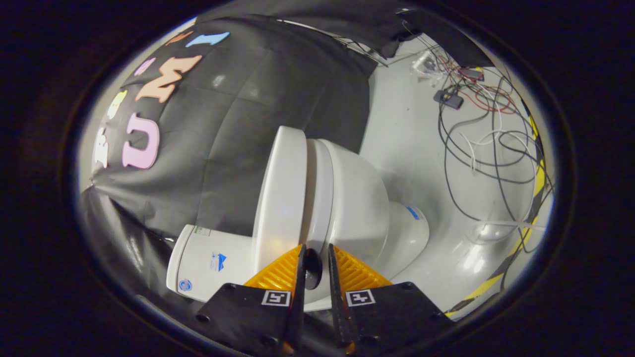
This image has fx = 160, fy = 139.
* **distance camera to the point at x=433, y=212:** 36.3 cm
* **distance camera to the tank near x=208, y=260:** 33.9 cm
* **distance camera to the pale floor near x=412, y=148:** 48.6 cm
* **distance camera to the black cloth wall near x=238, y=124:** 55.4 cm
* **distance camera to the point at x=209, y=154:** 55.3 cm
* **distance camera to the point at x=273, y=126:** 60.8 cm
